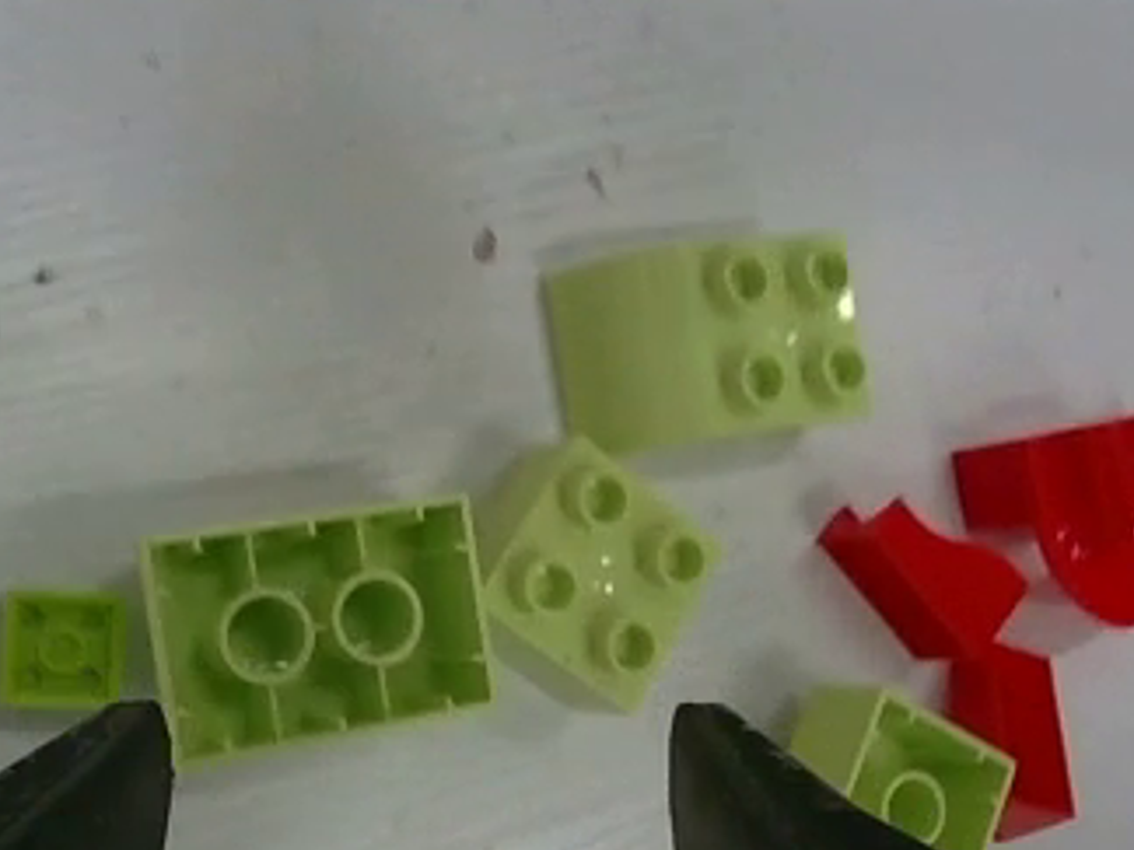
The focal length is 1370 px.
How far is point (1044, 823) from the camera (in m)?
0.248
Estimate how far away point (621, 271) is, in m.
0.221
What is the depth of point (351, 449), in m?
0.215
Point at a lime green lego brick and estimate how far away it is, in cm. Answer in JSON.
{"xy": [596, 564], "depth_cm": 20.9}
